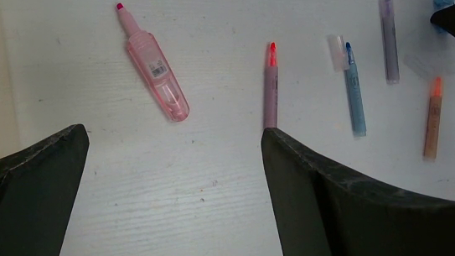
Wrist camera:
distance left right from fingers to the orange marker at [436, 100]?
Right by 31.6 cm.
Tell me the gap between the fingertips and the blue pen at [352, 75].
29.2 cm.
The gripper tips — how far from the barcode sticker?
15.0 cm.
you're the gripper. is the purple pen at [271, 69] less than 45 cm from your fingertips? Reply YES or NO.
YES.
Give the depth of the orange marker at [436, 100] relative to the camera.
40.3 cm.
